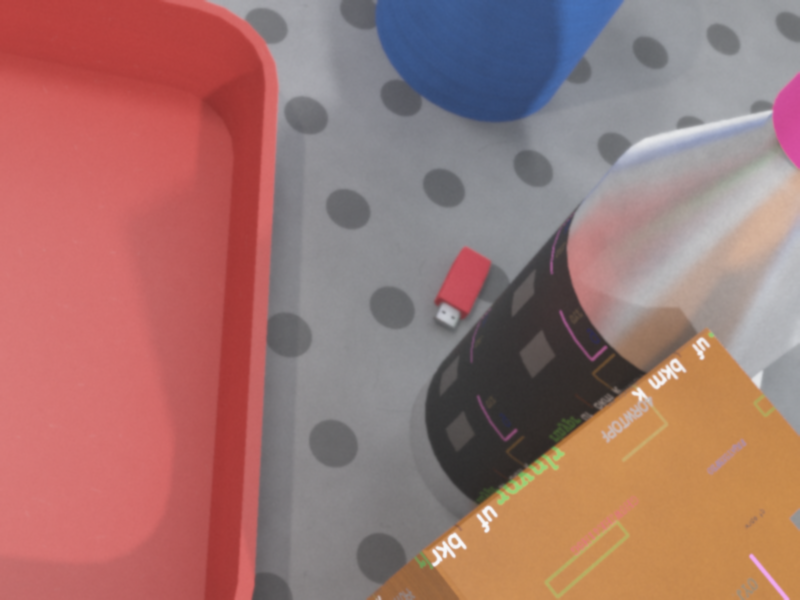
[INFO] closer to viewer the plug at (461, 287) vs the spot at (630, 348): The spot at (630, 348)
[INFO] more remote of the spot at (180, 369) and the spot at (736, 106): The spot at (736, 106)
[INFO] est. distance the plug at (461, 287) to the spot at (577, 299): 5 in
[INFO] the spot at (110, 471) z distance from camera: 16 in
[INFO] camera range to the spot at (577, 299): 14 in
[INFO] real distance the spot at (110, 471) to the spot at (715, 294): 7 in
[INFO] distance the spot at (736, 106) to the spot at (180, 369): 11 in
